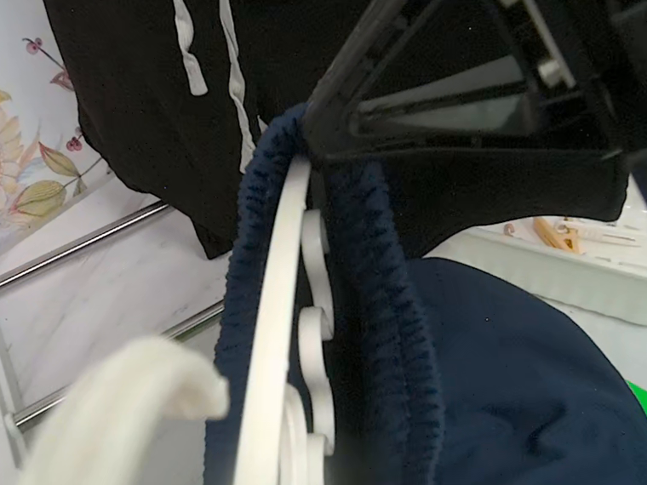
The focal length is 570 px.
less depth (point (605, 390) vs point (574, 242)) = Point (605, 390)
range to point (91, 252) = 24 inches
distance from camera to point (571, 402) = 13 inches
